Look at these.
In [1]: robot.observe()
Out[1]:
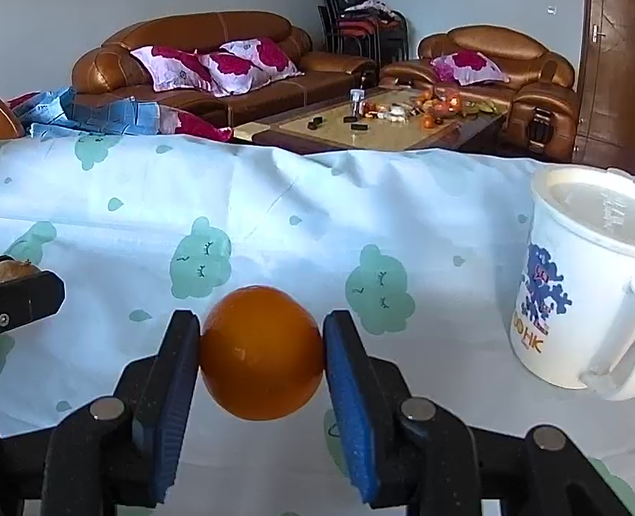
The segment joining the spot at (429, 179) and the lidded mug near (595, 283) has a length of 15.9 cm.
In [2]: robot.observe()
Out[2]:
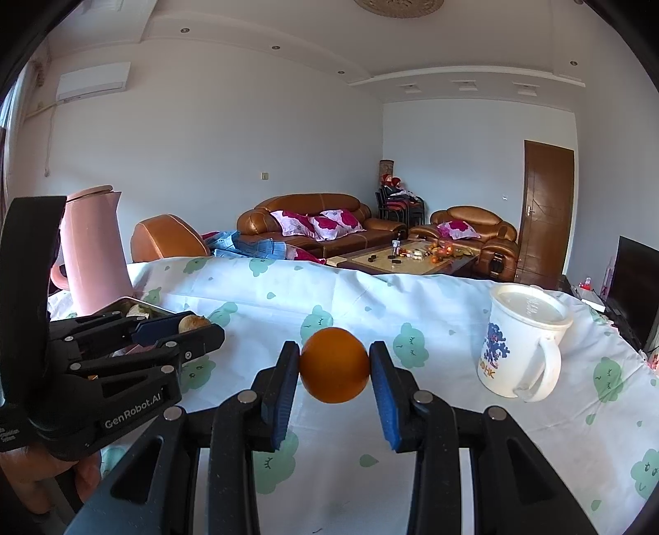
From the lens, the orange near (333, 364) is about 11.1 cm away.
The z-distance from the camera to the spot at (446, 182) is 364.5 cm.
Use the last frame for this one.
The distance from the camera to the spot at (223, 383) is 22.5 cm.
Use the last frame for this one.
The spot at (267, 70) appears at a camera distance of 226.6 cm.
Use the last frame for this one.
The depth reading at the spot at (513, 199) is 300.9 cm.
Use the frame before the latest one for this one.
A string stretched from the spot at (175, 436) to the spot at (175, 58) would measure 252.4 cm.
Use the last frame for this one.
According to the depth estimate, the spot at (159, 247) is 110.0 cm from the camera.
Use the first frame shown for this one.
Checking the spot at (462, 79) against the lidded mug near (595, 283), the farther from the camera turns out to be the spot at (462, 79).
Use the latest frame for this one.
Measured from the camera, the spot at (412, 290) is 33.1 cm away.
